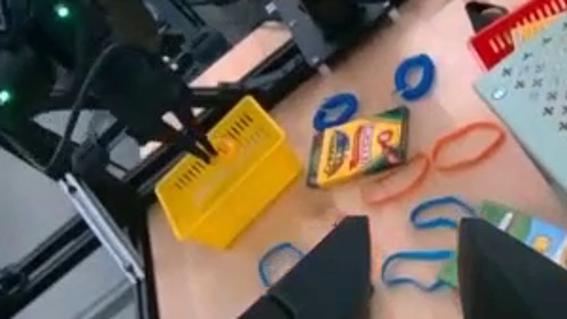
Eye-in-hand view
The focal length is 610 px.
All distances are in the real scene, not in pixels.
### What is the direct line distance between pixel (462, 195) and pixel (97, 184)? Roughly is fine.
That's roughly 47 cm.

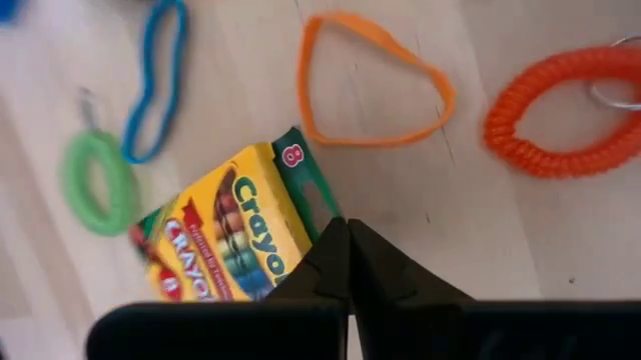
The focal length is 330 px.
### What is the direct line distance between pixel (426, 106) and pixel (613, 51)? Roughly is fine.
That's roughly 6 cm.

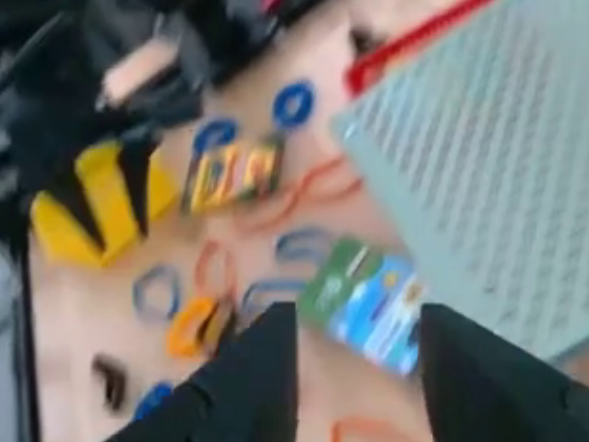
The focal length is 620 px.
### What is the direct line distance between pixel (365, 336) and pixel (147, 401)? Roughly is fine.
That's roughly 22 cm.

